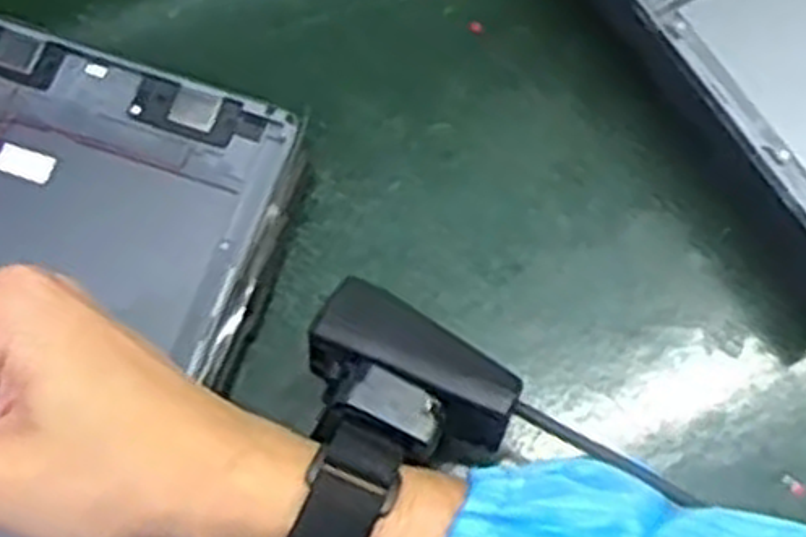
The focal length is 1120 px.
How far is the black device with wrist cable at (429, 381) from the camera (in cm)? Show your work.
Endpoints: (315, 376), (518, 376)
Real span: about 6.5 cm
Span in pixels = 518 - 315 = 203 px
Depth = focal length * real span / span in pixels = 1120 * 6.5 / 203 = 35.9 cm
